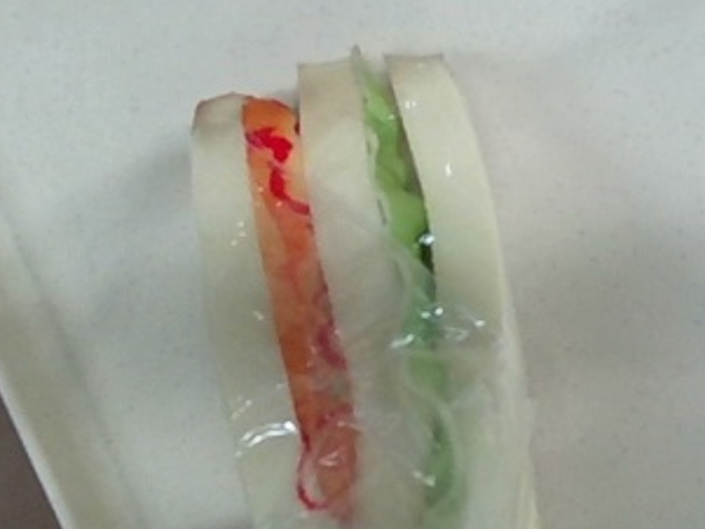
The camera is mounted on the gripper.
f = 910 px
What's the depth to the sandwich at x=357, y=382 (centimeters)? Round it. 14 cm
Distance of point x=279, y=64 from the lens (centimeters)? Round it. 19 cm
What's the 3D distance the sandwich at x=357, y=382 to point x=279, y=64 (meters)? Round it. 0.08 m
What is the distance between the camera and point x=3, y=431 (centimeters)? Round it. 22 cm
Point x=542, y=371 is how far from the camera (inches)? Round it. 7 in
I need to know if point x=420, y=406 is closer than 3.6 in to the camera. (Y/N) N
